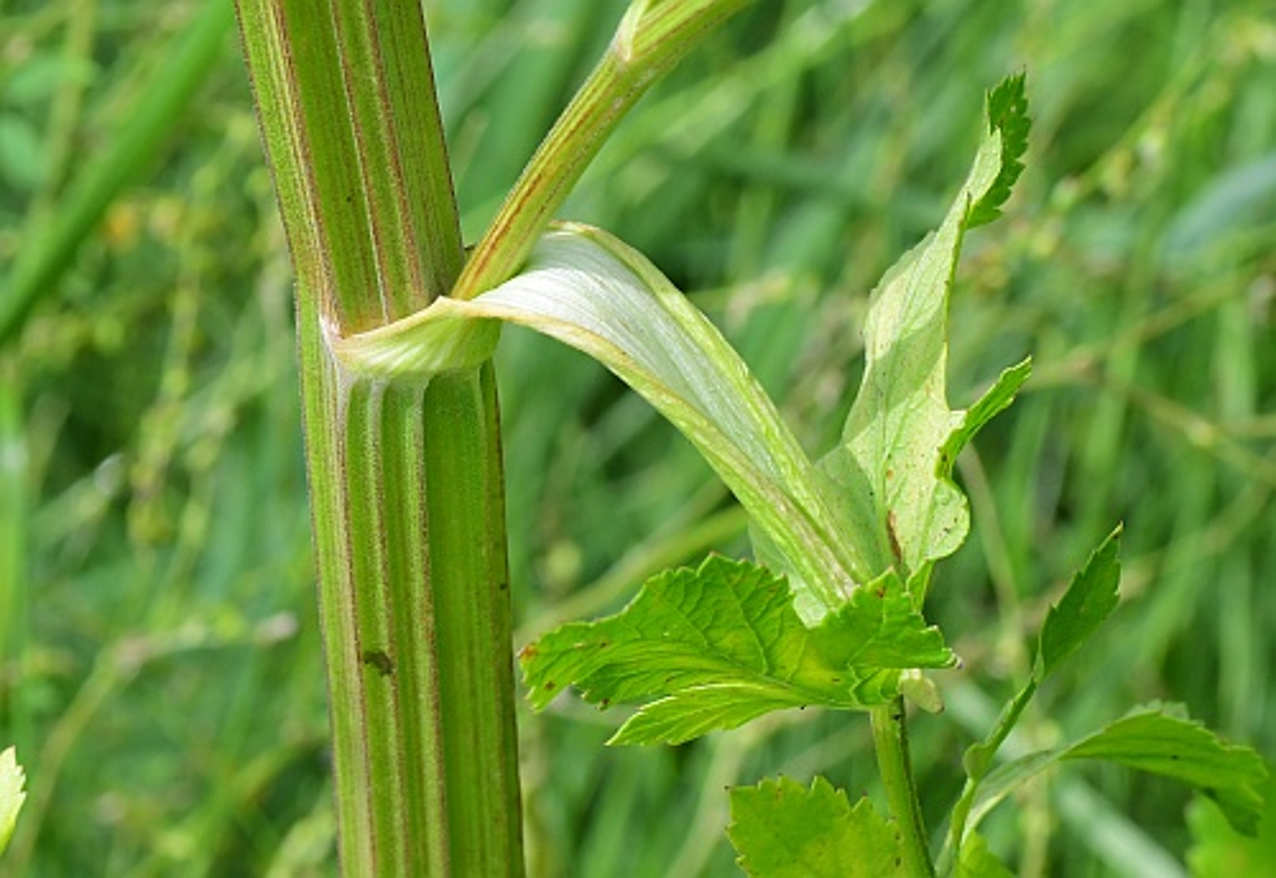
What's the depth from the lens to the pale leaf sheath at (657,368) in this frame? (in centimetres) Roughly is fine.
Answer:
23 cm.
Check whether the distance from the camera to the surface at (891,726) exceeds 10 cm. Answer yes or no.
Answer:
Yes.
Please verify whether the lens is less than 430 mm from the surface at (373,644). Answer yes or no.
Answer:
Yes.
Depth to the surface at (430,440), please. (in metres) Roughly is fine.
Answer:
0.24 m.
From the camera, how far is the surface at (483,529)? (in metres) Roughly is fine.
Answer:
0.24 m.
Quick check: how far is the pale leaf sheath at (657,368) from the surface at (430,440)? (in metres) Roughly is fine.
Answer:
0.02 m.
